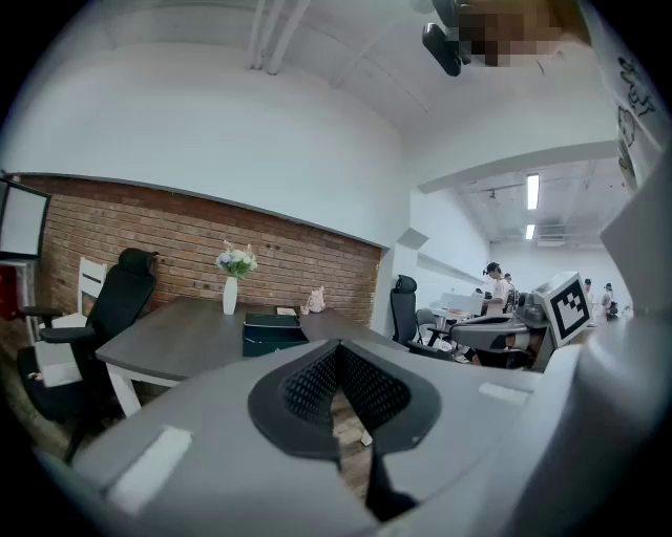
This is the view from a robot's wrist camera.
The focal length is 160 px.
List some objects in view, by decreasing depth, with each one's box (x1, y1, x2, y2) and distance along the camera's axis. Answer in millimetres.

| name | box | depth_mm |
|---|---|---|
| black office chair | [391, 275, 452, 360] | 1420 |
| pink animal figurine | [307, 286, 326, 313] | 1159 |
| white flower vase | [223, 276, 238, 315] | 776 |
| dark green box | [243, 314, 308, 358] | 594 |

